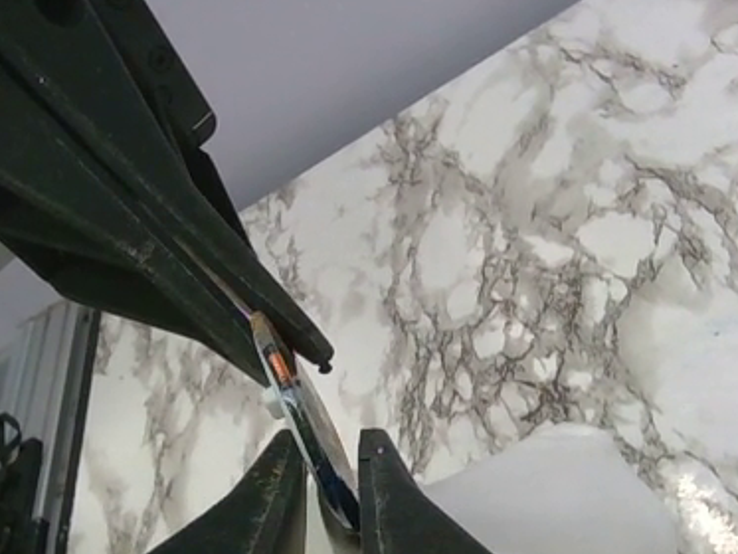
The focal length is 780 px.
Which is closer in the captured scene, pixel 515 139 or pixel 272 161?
pixel 515 139

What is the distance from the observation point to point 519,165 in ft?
1.859

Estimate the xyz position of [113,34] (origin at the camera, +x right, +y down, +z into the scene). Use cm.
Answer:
(-5.6, -5.3, 17.4)

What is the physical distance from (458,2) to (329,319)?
0.996 ft

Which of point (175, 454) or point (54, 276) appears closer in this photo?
point (54, 276)

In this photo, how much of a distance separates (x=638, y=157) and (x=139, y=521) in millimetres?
426

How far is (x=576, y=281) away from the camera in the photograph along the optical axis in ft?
1.543

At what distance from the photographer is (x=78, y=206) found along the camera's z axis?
5.54 inches

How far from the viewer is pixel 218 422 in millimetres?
568

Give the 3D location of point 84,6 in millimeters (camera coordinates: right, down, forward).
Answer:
(-52, -49, 145)

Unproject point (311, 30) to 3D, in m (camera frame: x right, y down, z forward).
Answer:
(-0.049, -0.207, 0.674)

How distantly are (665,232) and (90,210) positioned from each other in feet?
1.273

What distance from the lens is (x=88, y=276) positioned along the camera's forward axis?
0.604 feet

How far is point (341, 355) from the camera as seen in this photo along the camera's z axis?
541 millimetres

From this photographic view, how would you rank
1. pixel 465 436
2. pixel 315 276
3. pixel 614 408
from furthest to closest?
pixel 315 276 > pixel 465 436 > pixel 614 408

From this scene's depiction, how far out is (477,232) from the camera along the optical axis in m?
0.546

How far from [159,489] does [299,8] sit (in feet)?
1.319

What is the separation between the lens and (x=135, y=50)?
18.0 cm

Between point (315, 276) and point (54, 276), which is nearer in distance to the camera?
point (54, 276)

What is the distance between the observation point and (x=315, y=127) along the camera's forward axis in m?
0.730

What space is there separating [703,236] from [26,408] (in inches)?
24.11

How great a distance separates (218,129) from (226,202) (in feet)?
1.799

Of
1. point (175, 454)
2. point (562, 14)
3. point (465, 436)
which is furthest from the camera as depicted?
point (562, 14)
